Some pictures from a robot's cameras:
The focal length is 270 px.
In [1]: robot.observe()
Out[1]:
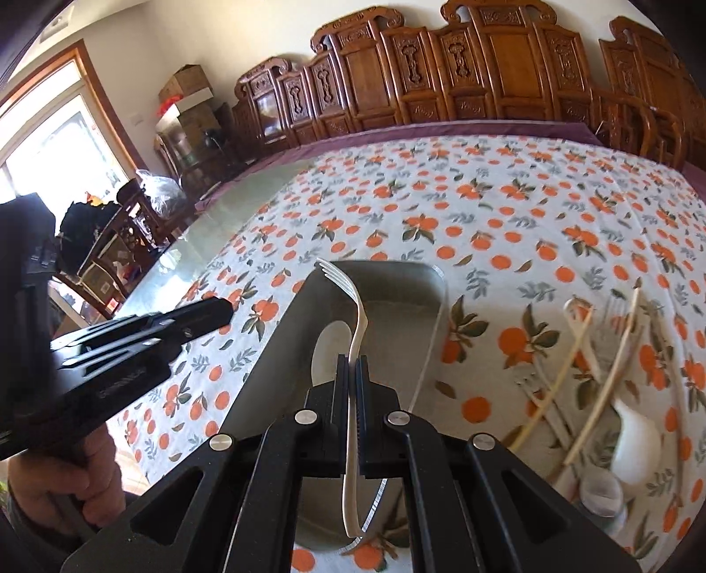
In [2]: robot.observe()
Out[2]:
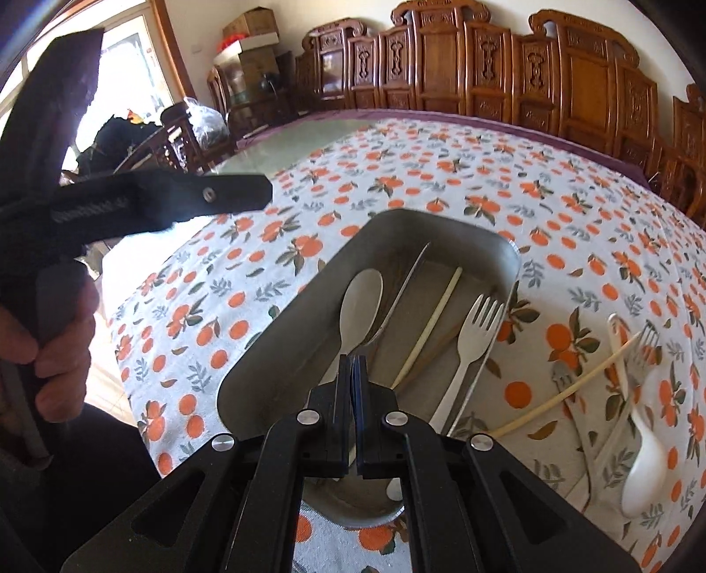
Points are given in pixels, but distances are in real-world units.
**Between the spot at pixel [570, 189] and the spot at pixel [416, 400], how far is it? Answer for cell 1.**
It's about 38.2 centimetres.

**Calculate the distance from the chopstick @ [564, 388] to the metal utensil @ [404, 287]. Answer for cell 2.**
Roughly 15.8 centimetres.

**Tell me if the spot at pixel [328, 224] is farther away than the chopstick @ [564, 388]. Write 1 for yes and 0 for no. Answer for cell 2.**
1

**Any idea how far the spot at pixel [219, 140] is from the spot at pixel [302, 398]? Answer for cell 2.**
Roughly 182.3 centimetres in a straight line.

